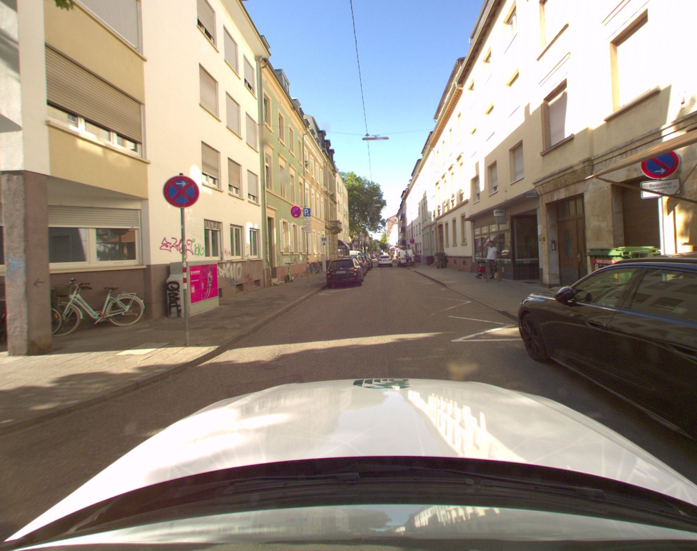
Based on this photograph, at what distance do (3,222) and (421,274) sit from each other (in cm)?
2092

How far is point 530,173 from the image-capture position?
1174cm

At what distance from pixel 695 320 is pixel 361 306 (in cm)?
839

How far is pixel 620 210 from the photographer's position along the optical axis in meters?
7.71

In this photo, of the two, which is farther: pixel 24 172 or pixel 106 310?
pixel 106 310

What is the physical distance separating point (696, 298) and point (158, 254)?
10.5 metres

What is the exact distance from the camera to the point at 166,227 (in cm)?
975

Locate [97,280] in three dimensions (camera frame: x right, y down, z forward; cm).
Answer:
(-590, 9, 862)

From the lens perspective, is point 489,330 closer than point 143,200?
Yes

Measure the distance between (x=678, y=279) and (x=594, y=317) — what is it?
824 mm

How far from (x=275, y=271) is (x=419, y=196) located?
103ft

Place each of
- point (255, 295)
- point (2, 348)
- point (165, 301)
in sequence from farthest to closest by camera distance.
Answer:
1. point (255, 295)
2. point (165, 301)
3. point (2, 348)

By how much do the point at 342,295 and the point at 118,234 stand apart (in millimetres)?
7536

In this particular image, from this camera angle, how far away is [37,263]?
632cm

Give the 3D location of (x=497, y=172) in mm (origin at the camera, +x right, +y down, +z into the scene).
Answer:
(7055, -4758, 15066)

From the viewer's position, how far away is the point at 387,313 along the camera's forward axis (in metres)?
8.89

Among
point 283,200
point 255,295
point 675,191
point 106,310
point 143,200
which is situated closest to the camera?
point 675,191

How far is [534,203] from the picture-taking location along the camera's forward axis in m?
11.8

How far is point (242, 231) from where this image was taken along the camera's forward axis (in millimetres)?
15123

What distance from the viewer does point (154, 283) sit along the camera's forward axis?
9.31 metres

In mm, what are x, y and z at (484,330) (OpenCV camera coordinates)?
(2700, 1060, 6564)

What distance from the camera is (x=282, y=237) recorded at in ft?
67.4
